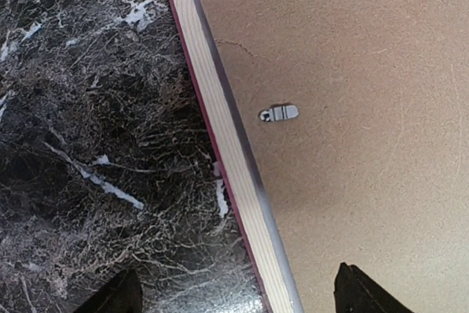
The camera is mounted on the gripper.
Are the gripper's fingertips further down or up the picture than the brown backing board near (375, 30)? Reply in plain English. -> In the picture, the gripper's fingertips appear further down.
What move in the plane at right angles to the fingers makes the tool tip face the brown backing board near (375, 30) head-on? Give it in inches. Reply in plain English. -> Move the gripper 3.5 inches to the right and 3.2 inches up.
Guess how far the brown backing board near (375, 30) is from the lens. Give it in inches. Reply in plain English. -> It's roughly 6.4 inches from the lens.
